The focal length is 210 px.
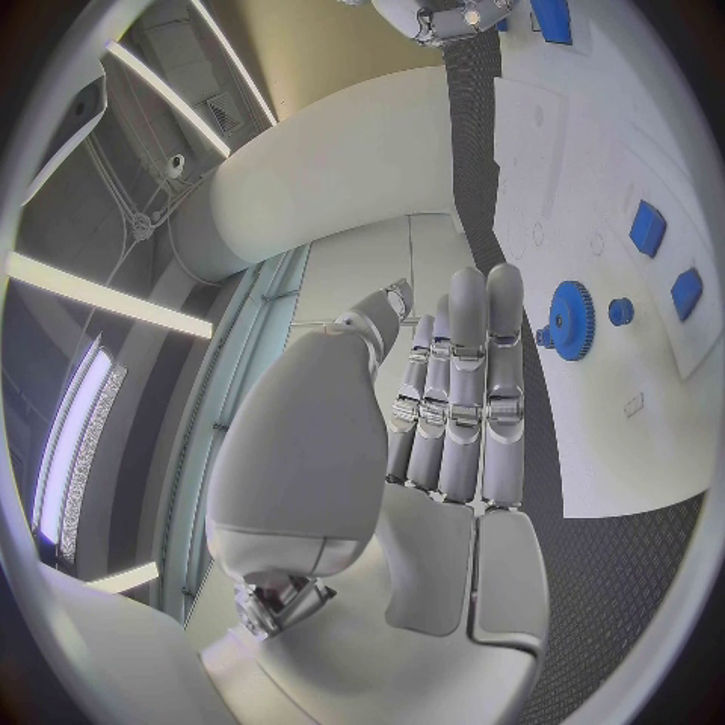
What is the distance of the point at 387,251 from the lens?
128.7cm

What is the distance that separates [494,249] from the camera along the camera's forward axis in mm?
335

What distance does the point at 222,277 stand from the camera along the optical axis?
5.249 feet

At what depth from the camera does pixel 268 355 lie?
1594mm

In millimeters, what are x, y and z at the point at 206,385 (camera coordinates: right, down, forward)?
(-1168, 121, 1210)

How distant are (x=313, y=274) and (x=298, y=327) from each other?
0.362 metres

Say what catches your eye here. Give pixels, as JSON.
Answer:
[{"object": "gear", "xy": [573, 317]}]

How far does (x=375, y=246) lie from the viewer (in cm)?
132.8

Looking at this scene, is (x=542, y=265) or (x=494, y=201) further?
(x=494, y=201)

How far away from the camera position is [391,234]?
133.3cm

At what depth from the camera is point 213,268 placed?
148.5 cm

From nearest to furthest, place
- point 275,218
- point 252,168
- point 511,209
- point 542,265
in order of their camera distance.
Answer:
point 542,265 → point 511,209 → point 252,168 → point 275,218

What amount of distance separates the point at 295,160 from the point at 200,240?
101.7 centimetres

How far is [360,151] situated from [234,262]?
1.283 metres

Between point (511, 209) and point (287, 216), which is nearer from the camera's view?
point (511, 209)

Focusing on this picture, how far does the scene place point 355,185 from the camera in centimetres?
103.5

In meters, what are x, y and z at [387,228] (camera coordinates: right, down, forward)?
(0.155, -0.805, 1.367)

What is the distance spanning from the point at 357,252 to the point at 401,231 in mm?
339
